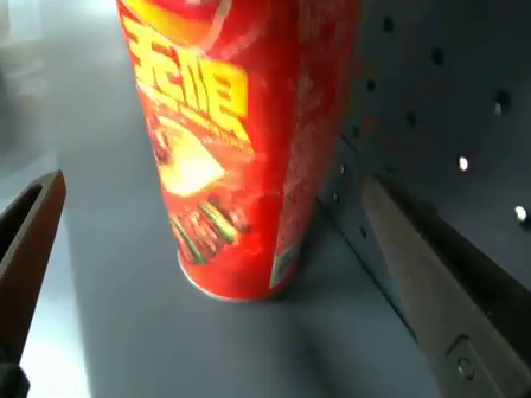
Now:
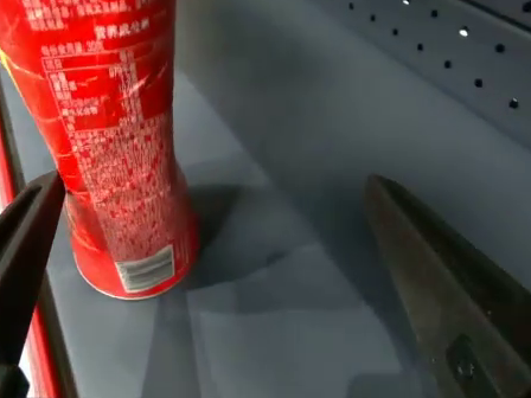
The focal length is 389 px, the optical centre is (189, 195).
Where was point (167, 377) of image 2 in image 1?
out of view
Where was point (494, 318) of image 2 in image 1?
on the gripper
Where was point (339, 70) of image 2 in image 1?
hidden
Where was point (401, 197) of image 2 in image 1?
on the gripper
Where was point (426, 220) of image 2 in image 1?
on the gripper
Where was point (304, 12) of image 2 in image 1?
hidden
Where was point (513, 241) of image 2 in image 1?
out of view
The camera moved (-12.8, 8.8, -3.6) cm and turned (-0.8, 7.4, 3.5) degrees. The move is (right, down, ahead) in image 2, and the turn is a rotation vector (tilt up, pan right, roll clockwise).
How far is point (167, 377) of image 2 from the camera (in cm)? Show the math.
In image 1: out of view, so can't triangulate
Estimated depth ≈ 18.1 cm
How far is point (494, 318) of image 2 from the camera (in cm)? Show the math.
In image 1: it moves with the camera, so can't triangulate
Estimated depth ≈ 7.1 cm
